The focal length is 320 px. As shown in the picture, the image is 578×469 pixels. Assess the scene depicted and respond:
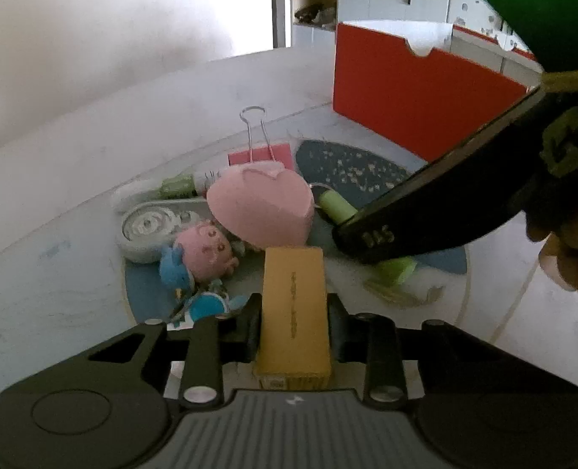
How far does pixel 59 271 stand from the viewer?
195 mm

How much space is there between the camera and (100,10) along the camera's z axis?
697 millimetres

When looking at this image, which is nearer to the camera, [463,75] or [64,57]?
[463,75]

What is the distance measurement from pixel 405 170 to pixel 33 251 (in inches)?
13.51

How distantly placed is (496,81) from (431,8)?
2040 millimetres

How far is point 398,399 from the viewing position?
5.7 cm

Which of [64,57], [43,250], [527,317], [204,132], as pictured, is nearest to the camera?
[527,317]

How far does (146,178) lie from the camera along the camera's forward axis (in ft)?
0.874

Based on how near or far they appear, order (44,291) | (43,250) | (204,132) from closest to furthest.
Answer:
(44,291)
(43,250)
(204,132)

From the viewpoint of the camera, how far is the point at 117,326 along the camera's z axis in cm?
16.8

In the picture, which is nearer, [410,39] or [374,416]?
[374,416]

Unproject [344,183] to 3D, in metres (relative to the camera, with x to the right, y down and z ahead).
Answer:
(0.045, -0.042, 0.255)

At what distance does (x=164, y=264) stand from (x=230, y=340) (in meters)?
0.094

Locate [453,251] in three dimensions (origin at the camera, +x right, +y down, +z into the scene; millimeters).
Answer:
(117, 13, 204)

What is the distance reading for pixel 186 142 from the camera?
1.026ft

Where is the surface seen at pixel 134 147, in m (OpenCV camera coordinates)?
(-0.172, -0.095, 0.311)

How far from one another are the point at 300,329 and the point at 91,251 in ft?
0.597

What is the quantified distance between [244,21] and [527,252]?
1.287 m

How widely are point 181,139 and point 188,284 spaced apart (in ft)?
0.672

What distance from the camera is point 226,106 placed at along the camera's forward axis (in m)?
0.371

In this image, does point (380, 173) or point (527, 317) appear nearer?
point (527, 317)

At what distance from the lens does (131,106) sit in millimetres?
397

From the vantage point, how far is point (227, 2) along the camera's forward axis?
962mm
